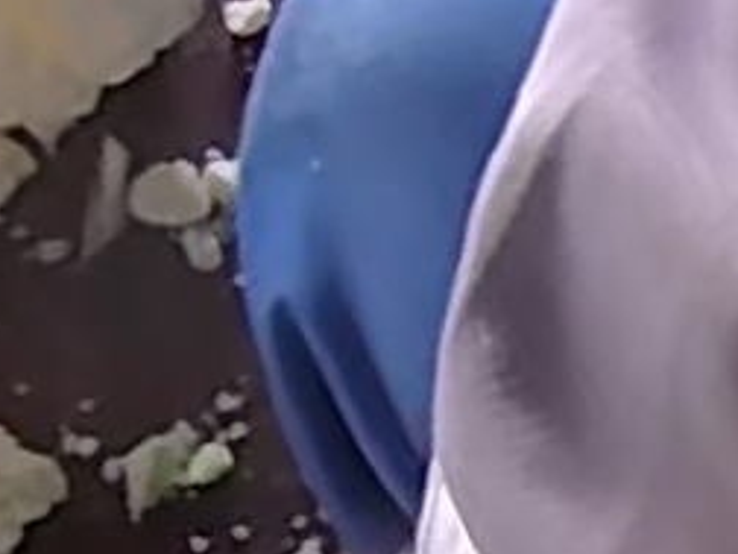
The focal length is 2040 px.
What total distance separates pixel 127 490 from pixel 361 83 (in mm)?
126

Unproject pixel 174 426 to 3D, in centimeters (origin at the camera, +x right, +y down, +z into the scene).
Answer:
(-3.9, 3.0, 42.3)

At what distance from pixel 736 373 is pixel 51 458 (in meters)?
0.21

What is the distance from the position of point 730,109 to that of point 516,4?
0.228ft

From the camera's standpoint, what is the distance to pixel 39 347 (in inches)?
17.20

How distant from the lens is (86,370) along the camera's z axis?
433 millimetres

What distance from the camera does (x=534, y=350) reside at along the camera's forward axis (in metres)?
0.27

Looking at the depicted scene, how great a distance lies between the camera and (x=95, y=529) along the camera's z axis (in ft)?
1.37

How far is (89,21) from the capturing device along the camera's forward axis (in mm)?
421

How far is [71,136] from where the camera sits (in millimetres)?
452

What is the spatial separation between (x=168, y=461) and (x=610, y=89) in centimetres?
18.1

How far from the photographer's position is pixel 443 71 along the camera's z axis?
32.1cm

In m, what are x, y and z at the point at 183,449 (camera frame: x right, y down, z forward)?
(-0.037, 0.035, 0.419)

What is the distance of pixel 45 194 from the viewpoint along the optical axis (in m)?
0.45

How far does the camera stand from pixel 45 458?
42.2 cm

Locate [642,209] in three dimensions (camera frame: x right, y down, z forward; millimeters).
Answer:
(35, -9, 257)

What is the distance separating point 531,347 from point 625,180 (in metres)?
0.03

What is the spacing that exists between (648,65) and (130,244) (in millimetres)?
199
